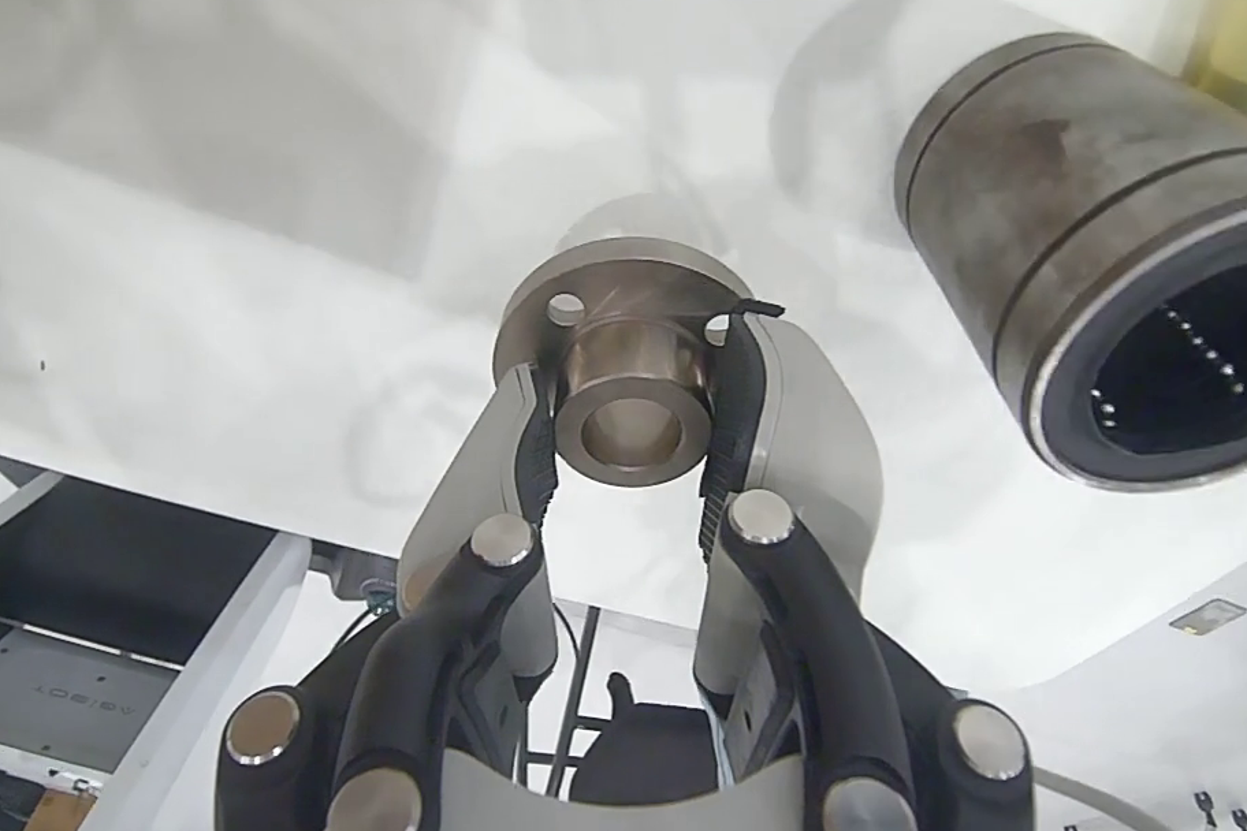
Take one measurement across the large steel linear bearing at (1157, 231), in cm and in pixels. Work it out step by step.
Actual size ≈ 5.5 cm
Opposite edges: (1033, 448), (1229, 108)
Size in the image = √((1229 - 1033)² + (448 - 108)²) = 392 px
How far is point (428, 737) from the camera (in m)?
0.064
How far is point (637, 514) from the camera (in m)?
0.223
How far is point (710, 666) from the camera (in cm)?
9.4
